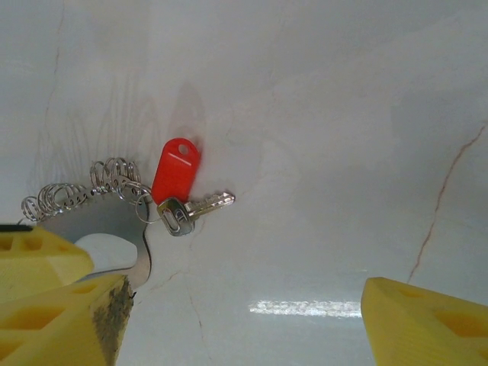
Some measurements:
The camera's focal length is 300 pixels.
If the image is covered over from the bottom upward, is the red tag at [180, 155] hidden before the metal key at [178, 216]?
No
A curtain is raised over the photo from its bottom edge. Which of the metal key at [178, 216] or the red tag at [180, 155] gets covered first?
The metal key
